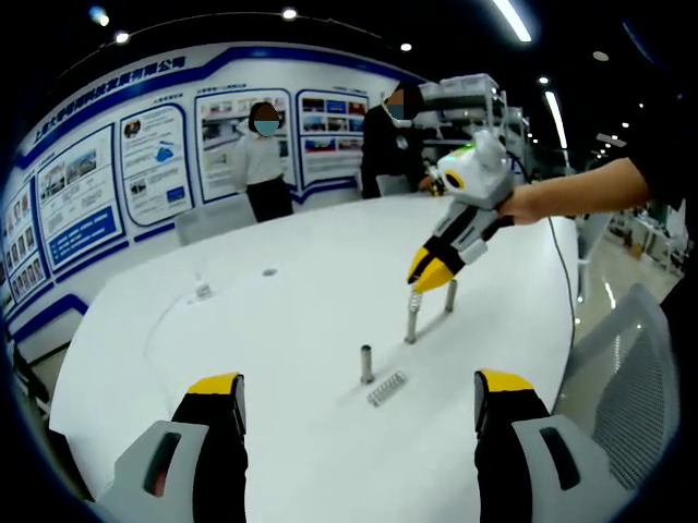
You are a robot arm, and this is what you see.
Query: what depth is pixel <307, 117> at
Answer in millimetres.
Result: 1991 millimetres
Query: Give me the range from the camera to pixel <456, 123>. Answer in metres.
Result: 2.958 metres
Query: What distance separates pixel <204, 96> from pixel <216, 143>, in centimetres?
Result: 51.3 centimetres
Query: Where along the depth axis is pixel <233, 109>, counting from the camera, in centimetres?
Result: 152.8 centimetres
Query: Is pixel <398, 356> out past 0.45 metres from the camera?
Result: No
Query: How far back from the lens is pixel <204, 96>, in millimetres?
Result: 1294 millimetres
